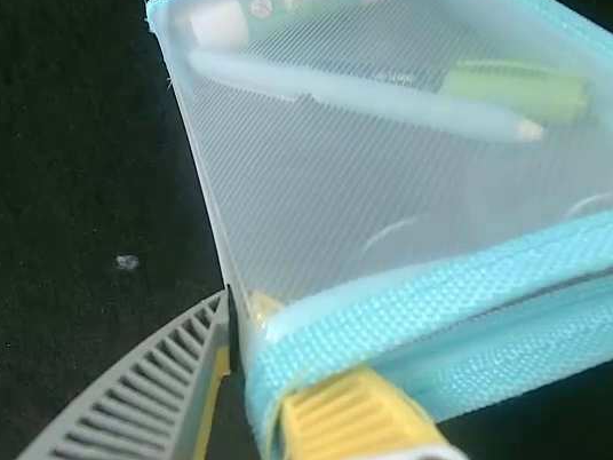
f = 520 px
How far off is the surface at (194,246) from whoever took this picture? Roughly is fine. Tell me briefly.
The depth is 29 cm.
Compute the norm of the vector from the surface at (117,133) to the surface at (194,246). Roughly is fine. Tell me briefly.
About 8 cm apart.
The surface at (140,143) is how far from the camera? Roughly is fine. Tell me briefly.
Approximately 30 cm.
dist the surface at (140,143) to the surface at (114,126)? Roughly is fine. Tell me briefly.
It comes to 2 cm.
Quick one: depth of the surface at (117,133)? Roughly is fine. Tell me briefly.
I'd estimate 30 cm.
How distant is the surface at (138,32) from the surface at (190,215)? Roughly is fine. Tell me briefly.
roughly 11 cm
